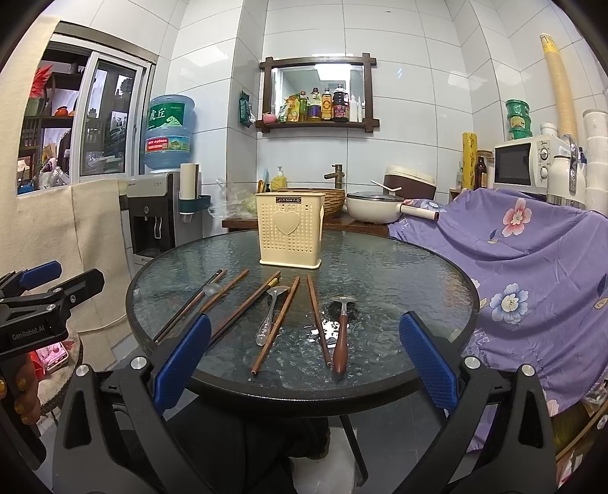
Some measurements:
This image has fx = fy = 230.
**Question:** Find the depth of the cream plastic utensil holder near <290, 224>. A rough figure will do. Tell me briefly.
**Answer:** Roughly 478 mm from the viewpoint.

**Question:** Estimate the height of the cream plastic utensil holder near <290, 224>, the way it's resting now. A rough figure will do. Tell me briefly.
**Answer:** Its top is 149 mm up.

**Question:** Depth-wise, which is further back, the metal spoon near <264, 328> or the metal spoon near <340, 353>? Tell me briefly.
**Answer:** It would be the metal spoon near <264, 328>.

